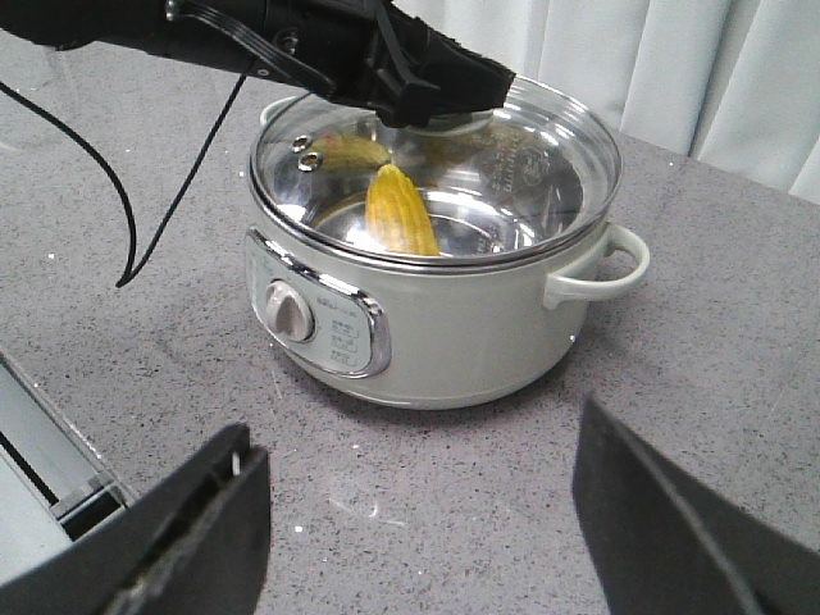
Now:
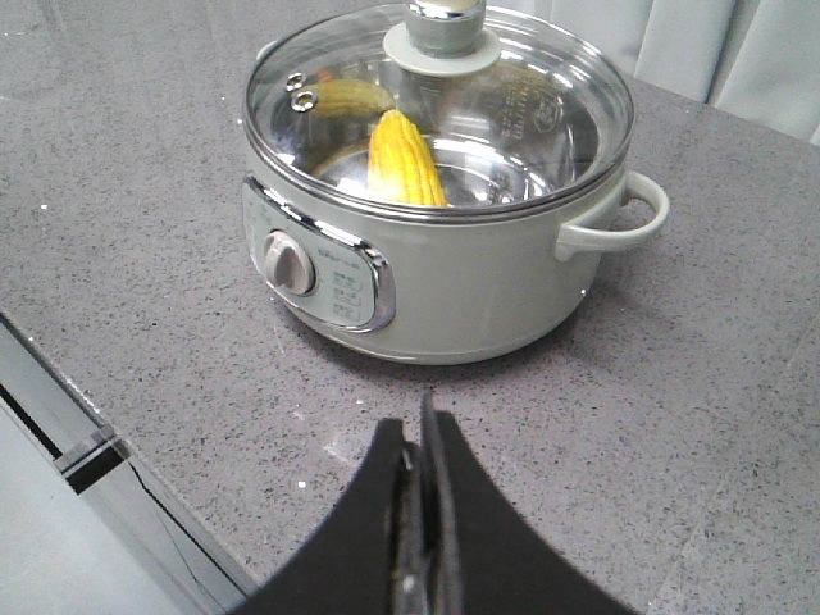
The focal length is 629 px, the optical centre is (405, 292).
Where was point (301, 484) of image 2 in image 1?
[298, 529]
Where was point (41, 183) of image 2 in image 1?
[49, 233]
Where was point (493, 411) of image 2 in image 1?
[486, 456]
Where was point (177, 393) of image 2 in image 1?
[177, 439]
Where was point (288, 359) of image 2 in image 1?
[286, 404]
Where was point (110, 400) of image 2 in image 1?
[112, 445]
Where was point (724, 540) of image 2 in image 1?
hidden
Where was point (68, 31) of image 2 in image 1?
[78, 87]
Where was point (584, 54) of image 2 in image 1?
[573, 110]
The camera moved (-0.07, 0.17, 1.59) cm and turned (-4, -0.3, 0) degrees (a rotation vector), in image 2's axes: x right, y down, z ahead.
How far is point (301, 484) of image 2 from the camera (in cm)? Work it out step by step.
Same point in image 1: (298, 529)
Lens distortion: small
Corrected for the turn = (298, 529) rotated by (4, 0.3, 0) degrees = (304, 480)
Shift in y = 480 - 484 = -4 px, too small to triangulate
Estimated depth ~ 36.0 cm
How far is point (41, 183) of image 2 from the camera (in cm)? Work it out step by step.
Same point in image 1: (49, 233)
Lens distortion: small
Corrected for the turn = (49, 233) rotated by (4, 0.3, 0) degrees = (50, 189)
Shift in x = 50 - 41 = 9 px, too small to triangulate
Estimated depth ~ 54.9 cm
